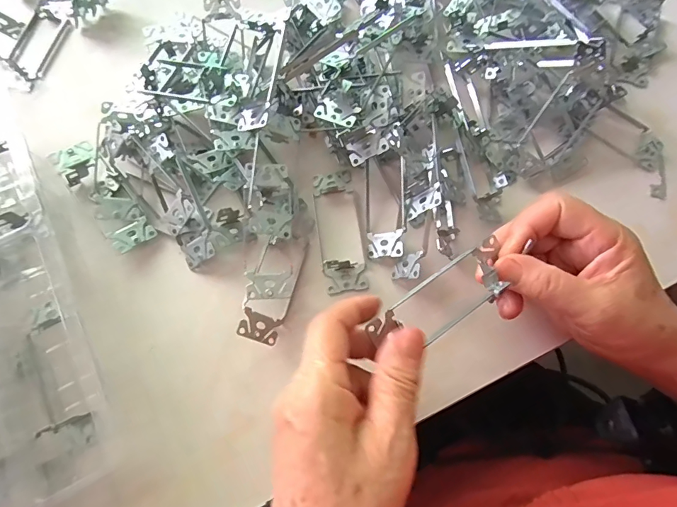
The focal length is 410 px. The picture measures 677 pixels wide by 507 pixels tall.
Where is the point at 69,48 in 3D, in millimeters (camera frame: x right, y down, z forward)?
(-263, -200, 405)

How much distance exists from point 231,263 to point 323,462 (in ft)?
0.616

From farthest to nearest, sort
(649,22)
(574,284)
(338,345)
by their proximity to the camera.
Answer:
1. (649,22)
2. (574,284)
3. (338,345)

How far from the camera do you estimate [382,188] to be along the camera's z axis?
0.358 metres

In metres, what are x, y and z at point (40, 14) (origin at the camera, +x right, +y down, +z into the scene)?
(-0.296, -0.237, 0.411)

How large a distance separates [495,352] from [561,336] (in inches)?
1.86

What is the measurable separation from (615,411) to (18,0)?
662 millimetres

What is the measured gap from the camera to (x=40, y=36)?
40.7 cm

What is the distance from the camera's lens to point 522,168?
1.139 ft

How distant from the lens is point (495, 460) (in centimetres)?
35.0

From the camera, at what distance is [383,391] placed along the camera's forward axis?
21.4 cm

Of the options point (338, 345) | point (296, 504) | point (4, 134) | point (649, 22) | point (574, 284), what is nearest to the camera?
point (296, 504)

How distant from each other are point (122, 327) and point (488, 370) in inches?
10.94

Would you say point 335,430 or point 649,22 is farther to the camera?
point 649,22

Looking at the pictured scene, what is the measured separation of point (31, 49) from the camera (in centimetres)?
40.0

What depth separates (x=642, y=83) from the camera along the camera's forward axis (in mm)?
382

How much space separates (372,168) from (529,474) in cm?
27.7

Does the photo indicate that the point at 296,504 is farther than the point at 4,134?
No

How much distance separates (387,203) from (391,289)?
7.5 centimetres

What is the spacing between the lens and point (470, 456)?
360 millimetres

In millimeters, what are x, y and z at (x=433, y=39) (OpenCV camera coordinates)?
(88, -198, 383)

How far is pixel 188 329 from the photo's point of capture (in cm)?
31.9

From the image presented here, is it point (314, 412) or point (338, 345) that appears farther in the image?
point (338, 345)
